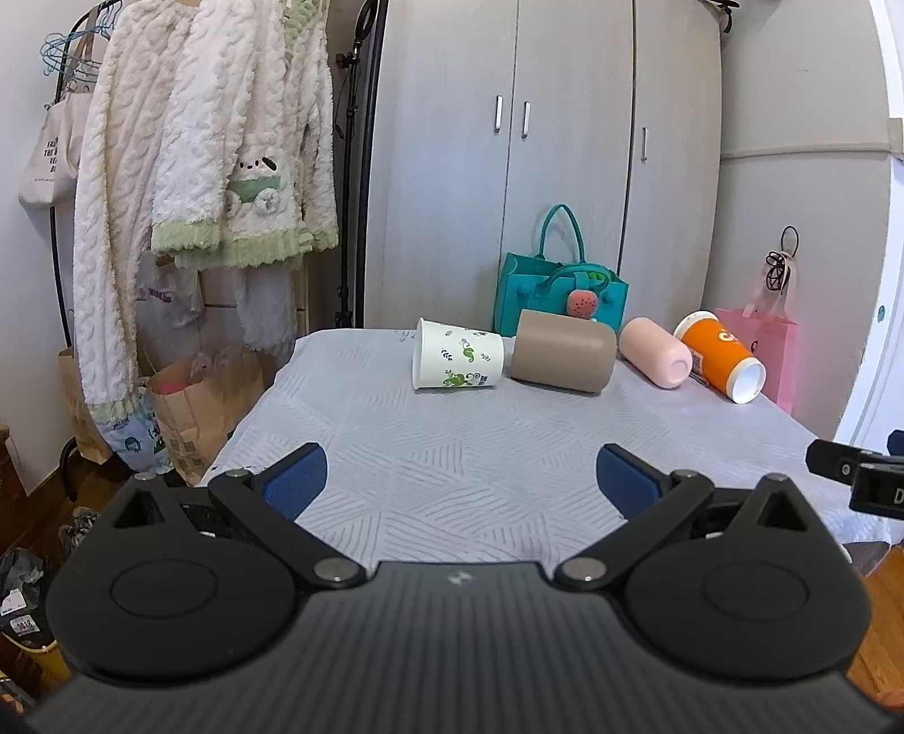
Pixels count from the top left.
Find the depth of the teal bag.
0.908 metres
Width of the tan cup seen at x=566, y=353 please.
0.075 metres
